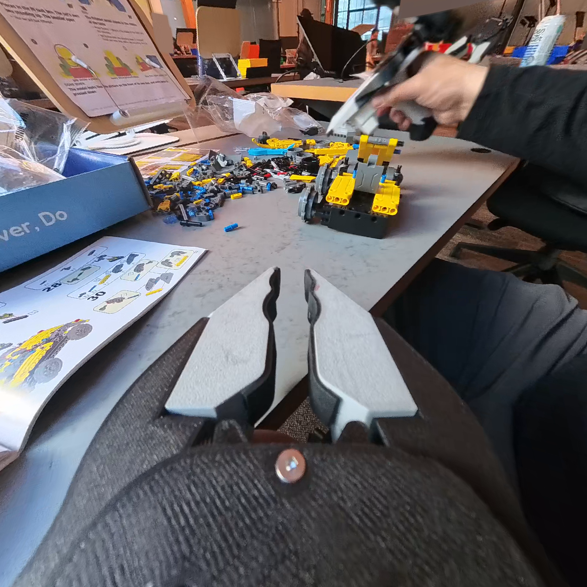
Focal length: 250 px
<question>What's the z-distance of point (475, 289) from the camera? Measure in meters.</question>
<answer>around 0.330 m</answer>
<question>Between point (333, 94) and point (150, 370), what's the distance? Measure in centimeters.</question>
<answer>around 85.8 cm</answer>
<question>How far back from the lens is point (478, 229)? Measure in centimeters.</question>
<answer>around 153.5 cm</answer>
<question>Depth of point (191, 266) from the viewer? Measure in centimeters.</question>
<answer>around 22.7 cm</answer>
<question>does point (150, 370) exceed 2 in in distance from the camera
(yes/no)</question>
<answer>yes</answer>
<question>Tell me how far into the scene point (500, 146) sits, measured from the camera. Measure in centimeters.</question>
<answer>around 33.7 cm</answer>
